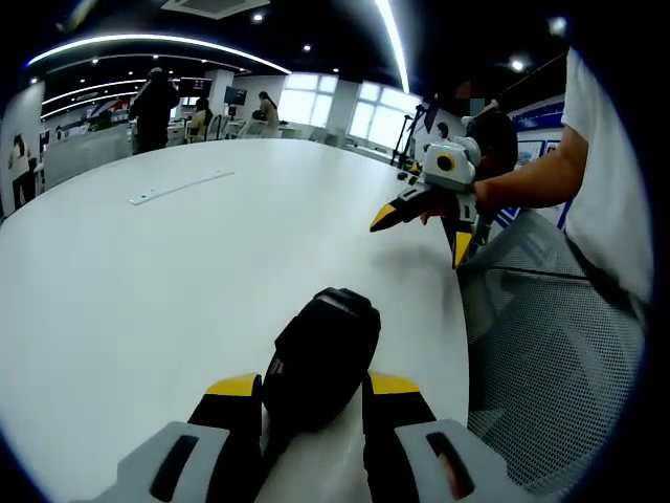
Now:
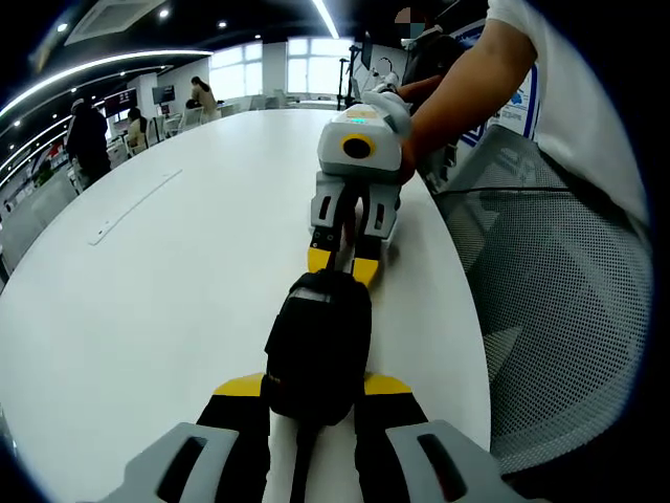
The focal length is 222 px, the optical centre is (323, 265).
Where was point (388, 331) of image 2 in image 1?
[384, 373]
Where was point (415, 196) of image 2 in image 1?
[440, 264]
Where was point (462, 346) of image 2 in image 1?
[447, 406]
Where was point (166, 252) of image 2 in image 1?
[202, 238]
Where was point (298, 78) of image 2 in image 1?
[362, 122]
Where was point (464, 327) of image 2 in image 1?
[453, 390]
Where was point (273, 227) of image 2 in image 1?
[306, 253]
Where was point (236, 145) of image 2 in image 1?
[290, 168]
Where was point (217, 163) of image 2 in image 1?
[269, 179]
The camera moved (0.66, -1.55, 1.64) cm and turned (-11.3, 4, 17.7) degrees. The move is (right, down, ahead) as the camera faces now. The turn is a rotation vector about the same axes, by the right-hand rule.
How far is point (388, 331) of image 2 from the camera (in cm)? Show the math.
Match in image 1: (384, 373)
Lens distortion: too large to triangulate
Depth: about 18.2 cm
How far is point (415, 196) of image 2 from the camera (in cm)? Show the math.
Match in image 1: (440, 264)
Lens distortion: too large to triangulate
Depth: about 37.2 cm
